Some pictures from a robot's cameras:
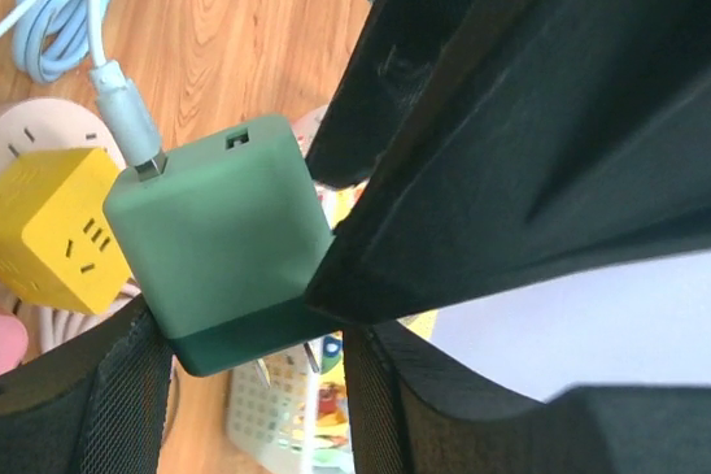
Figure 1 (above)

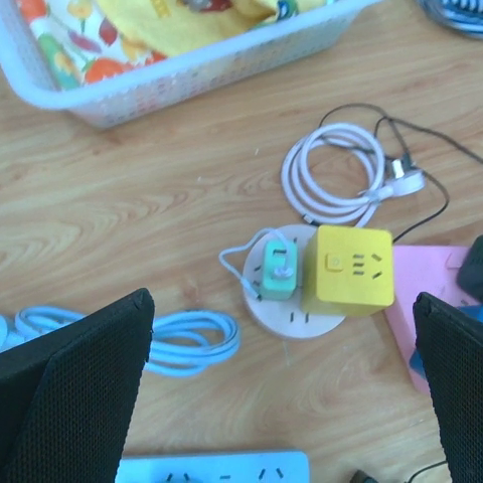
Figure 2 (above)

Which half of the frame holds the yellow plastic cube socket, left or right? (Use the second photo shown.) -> right
